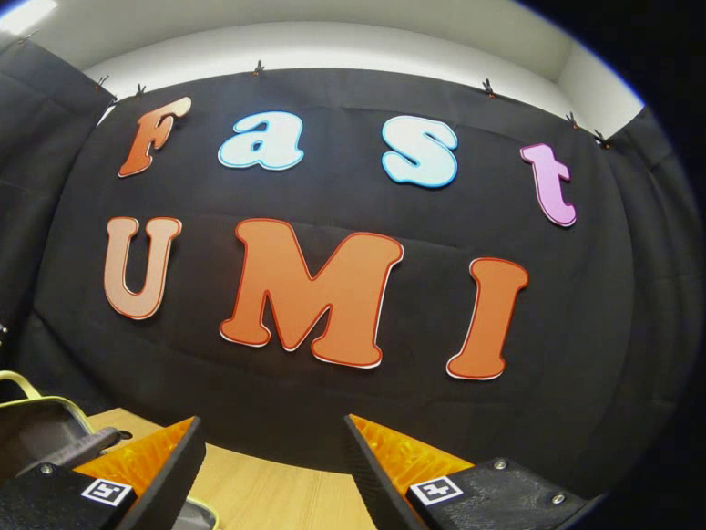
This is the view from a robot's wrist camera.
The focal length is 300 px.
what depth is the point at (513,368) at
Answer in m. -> 0.55m
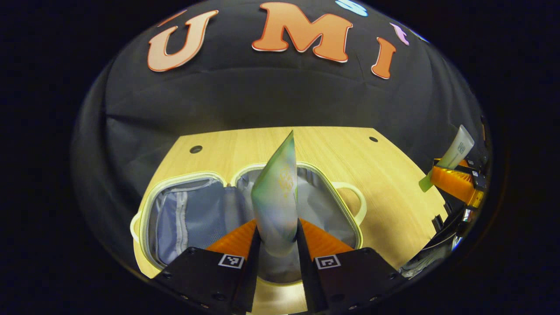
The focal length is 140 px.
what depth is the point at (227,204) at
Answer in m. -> 0.24m
